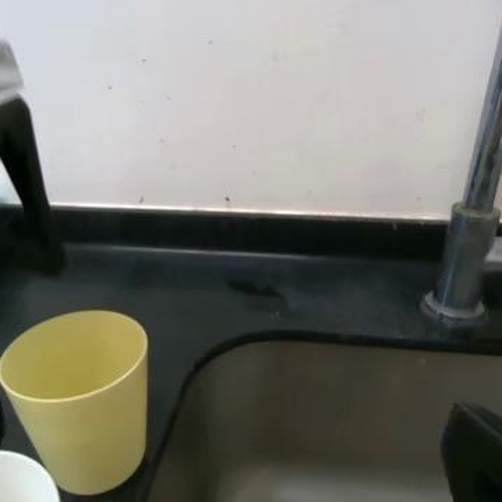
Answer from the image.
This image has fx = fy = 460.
How far does the TCP still need to travel forward to reach the level of the faucet?
roughly 0.255 m

Should the TCP slide left or right to align with the faucet?
right

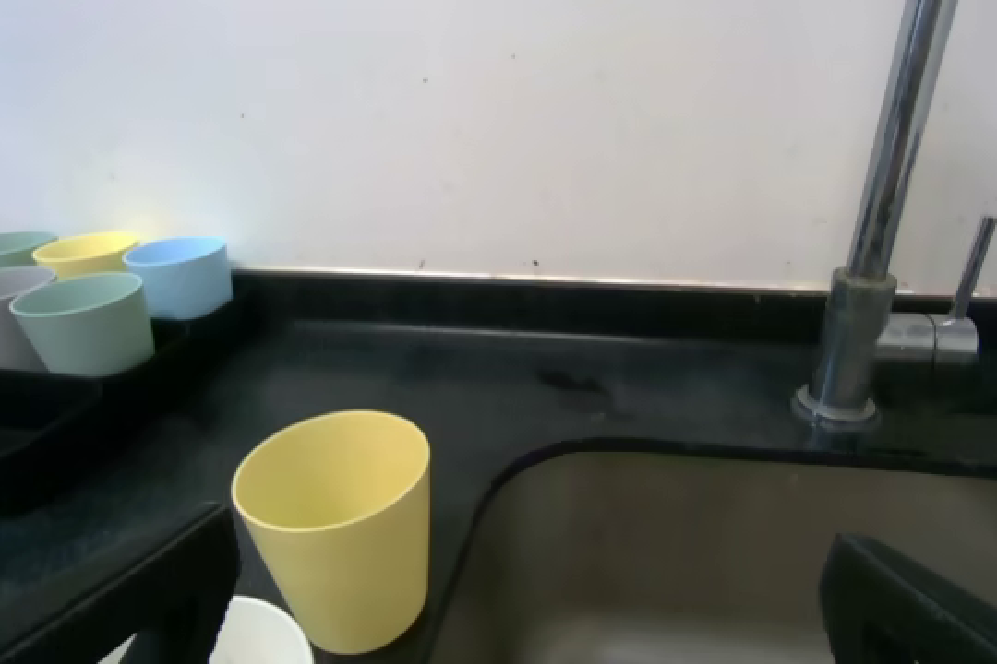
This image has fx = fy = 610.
How far does the TCP still need to travel forward to reach the level of the faucet?
roughly 0.255 m

Should the TCP slide left or right to align with the faucet?
right

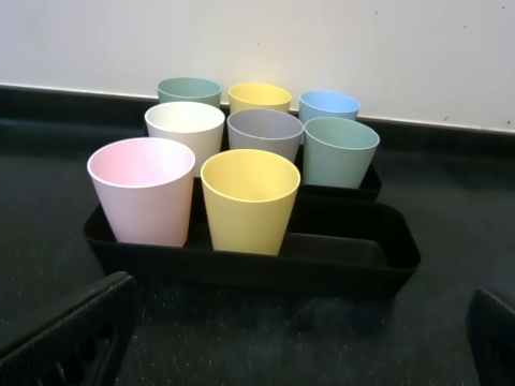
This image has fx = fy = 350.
How far does the TCP still need to travel forward to reach the level of the tray at column 326, row 239?
roughly 0.212 m

Should the TCP slide left or right to align with the tray at column 326, row 239?
right

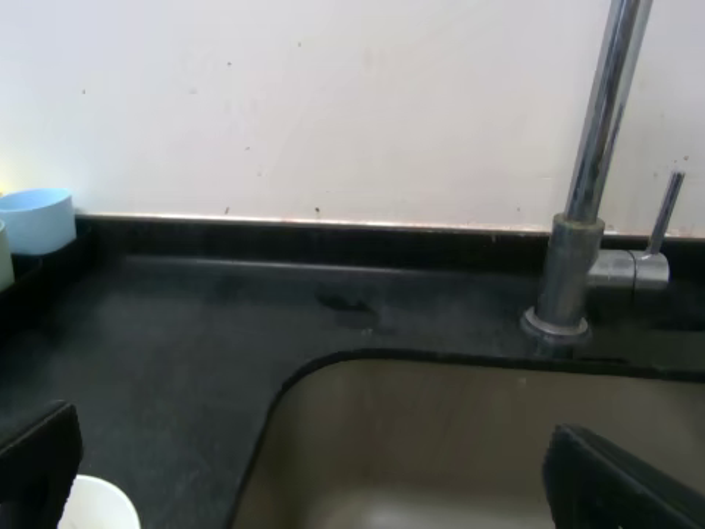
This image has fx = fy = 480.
How far does the TCP still need to travel forward to reach the level of the faucet at column 576, row 266?
roughly 0.255 m

Should the TCP slide left or right to align with the faucet at column 576, row 266?
right

